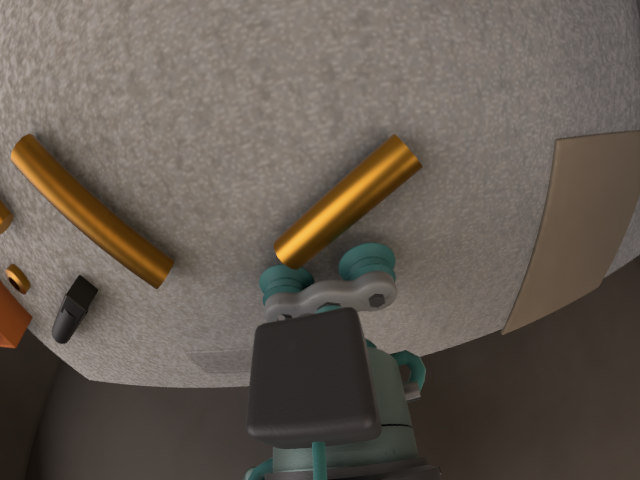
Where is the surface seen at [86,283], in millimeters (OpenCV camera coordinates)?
(-189, 35, 159)

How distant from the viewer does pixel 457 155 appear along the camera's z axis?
4.82 inches

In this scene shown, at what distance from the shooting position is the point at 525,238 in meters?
0.160

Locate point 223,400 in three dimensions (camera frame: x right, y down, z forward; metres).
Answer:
(-0.427, 0.710, 0.997)

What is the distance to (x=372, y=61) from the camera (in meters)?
0.095

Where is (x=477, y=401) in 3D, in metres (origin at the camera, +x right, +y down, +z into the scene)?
(0.562, 0.576, 0.728)

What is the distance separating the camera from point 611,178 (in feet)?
0.409

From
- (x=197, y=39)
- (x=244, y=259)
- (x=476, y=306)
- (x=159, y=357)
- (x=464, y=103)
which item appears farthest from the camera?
(x=159, y=357)

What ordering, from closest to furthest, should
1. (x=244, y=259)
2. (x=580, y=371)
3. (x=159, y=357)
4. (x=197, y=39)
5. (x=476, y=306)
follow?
(x=197, y=39), (x=244, y=259), (x=476, y=306), (x=159, y=357), (x=580, y=371)

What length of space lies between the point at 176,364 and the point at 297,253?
221 mm

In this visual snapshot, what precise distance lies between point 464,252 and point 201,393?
1305mm

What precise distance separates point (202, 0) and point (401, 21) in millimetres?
84

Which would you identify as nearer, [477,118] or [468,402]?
[477,118]

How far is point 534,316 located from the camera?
0.227m

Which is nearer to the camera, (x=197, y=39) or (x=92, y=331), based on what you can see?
(x=197, y=39)

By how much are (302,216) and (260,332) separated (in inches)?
2.70

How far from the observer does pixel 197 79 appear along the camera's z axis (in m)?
0.094

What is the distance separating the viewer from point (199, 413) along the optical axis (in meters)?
0.957

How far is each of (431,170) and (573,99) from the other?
0.114 m

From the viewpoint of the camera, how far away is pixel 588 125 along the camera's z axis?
105 mm

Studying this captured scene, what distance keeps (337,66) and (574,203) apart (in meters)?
0.196

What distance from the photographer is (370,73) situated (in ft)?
0.323

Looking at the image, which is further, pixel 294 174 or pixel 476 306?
pixel 476 306
